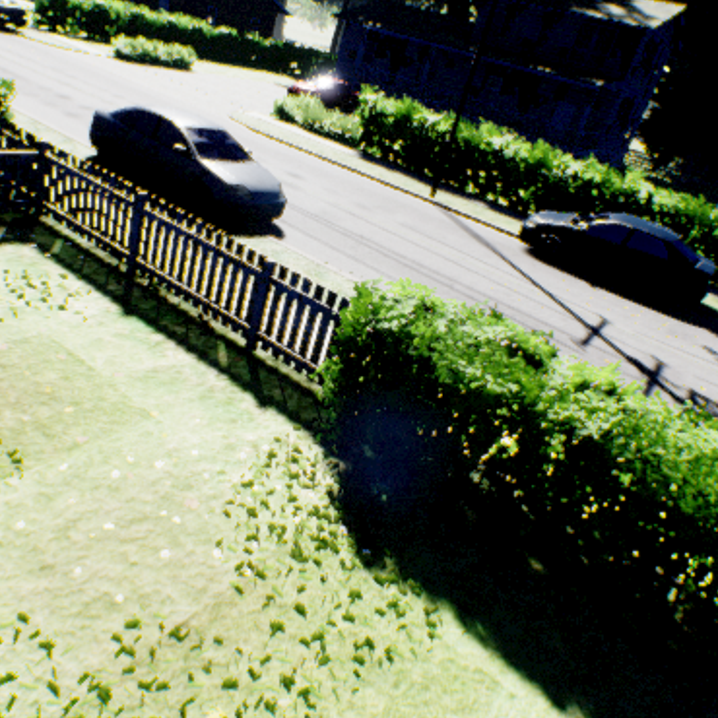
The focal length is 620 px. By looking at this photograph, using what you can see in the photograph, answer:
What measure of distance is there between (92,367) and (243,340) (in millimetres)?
2077

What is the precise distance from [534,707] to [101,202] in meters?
8.46

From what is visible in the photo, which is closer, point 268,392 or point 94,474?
point 94,474

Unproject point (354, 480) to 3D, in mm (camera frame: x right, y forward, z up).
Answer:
(-68, 6544, -1215)

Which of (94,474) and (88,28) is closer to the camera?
(94,474)

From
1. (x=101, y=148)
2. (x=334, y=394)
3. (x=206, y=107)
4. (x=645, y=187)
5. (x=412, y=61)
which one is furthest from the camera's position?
(x=412, y=61)

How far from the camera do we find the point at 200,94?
89.6ft

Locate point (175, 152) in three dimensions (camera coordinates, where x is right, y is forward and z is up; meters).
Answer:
(-3.69, 11.95, 4.17)

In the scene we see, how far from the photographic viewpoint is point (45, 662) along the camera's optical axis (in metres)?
4.08

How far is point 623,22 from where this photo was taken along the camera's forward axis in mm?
33645

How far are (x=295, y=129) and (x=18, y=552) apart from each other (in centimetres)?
2325

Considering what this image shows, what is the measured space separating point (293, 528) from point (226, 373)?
8.36 feet

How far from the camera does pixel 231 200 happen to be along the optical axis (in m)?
11.8

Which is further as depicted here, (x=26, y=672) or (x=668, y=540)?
(x=668, y=540)

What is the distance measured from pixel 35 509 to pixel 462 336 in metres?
3.96

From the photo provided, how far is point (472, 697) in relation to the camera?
4795mm

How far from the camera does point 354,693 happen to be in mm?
4544

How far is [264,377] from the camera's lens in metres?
7.78

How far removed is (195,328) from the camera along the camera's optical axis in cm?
834

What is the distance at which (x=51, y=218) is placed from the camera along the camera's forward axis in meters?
10.2

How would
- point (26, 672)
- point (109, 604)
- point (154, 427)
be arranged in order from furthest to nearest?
point (154, 427) → point (109, 604) → point (26, 672)

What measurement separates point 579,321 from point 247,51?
42895 mm

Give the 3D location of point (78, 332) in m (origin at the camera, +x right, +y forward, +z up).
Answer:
(-3.44, 7.46, 0.35)
